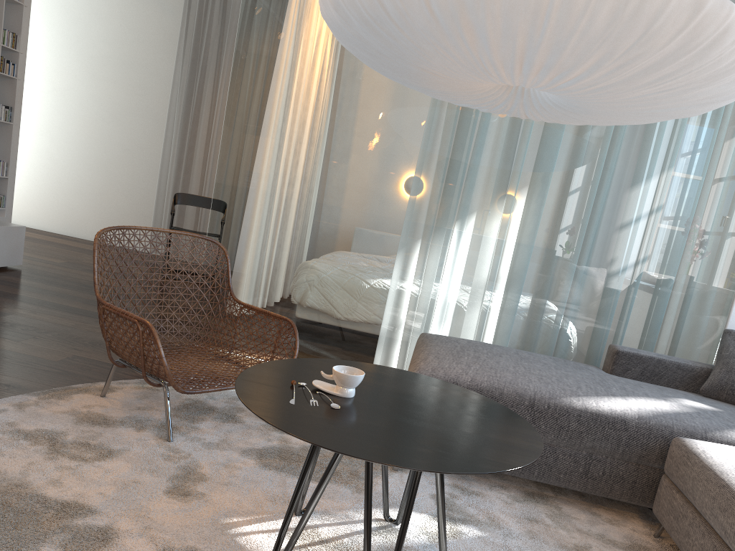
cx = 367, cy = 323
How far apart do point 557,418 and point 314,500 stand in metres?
1.12

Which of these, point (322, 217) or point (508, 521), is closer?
point (508, 521)

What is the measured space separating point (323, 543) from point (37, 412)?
1255mm

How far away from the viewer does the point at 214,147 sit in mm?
6539

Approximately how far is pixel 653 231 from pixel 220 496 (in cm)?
256

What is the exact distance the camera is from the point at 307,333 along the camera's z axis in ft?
11.9

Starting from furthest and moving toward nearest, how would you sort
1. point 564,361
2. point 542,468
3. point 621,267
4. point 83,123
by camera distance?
1. point 83,123
2. point 621,267
3. point 564,361
4. point 542,468

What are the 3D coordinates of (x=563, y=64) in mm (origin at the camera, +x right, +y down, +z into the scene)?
(538, -710, 1740)

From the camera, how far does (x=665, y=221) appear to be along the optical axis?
130 inches

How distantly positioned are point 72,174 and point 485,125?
549 centimetres

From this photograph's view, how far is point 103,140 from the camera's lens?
701cm

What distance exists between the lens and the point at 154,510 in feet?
6.10

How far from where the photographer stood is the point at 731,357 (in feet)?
9.62

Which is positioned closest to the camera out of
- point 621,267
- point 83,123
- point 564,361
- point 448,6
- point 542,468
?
point 448,6

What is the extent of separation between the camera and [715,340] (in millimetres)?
3355

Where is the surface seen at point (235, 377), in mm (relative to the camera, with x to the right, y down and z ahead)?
(-549, 225, 2647)

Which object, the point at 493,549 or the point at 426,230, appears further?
the point at 426,230

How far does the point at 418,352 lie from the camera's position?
2853 millimetres

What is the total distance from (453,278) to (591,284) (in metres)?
0.73

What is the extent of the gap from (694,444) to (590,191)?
1.58m

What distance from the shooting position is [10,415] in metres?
2.31

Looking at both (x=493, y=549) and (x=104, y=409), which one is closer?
(x=493, y=549)

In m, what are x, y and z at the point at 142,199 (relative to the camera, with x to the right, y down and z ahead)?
(-2.50, -1.37, 7.07)
